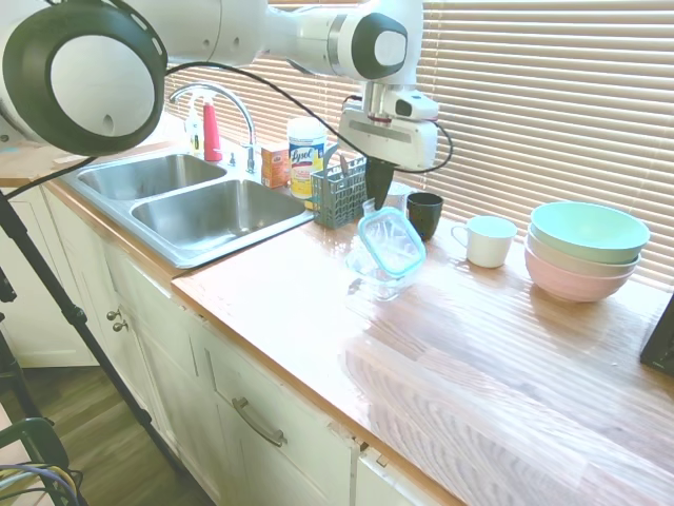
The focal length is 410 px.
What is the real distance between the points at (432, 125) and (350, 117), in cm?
16.5
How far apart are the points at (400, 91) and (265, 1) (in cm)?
28.9
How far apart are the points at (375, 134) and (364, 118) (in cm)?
3.5
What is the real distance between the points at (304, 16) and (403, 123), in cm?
21.2
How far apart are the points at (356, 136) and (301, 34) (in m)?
0.20
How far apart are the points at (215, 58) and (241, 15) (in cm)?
4.8
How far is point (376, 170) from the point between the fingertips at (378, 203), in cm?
6.7
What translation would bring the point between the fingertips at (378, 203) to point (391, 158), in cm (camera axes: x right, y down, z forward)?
1.4, -6.8, -7.2
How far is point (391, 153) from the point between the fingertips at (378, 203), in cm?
11.0
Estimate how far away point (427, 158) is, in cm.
65.0
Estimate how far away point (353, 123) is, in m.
0.74
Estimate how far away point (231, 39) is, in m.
0.40
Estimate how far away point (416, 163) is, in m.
0.66
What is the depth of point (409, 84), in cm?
64.2
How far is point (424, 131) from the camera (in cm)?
63.0
